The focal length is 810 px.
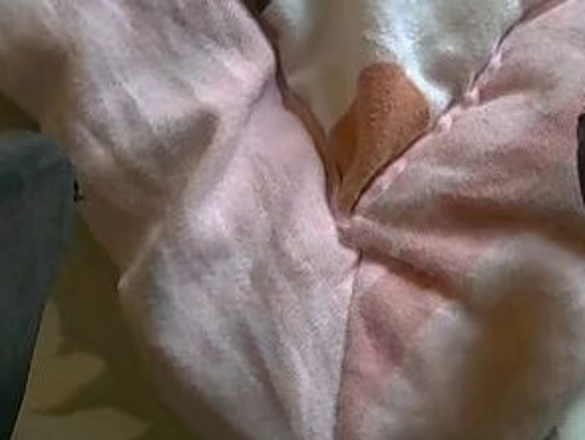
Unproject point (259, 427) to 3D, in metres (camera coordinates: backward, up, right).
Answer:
(-0.122, -0.031, -0.005)

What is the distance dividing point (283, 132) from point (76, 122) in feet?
0.11

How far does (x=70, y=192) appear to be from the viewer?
10.5 centimetres

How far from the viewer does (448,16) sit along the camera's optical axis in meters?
0.13

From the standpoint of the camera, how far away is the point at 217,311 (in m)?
0.12

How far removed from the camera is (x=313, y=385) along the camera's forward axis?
0.12 metres

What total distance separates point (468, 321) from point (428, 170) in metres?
0.03

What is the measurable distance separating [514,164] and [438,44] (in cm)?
2.5

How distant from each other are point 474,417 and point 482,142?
42mm

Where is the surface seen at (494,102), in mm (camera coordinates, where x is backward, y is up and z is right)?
(-128, 19, 33)

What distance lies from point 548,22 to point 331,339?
0.212 ft

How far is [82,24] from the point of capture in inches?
5.20

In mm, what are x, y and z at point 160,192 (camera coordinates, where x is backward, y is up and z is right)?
(-131, 5, -22)

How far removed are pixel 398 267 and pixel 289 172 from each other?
0.078 ft

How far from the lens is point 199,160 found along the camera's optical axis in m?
0.13

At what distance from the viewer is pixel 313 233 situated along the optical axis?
12.8 centimetres

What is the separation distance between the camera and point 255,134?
132 millimetres

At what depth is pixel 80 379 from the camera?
16.0cm
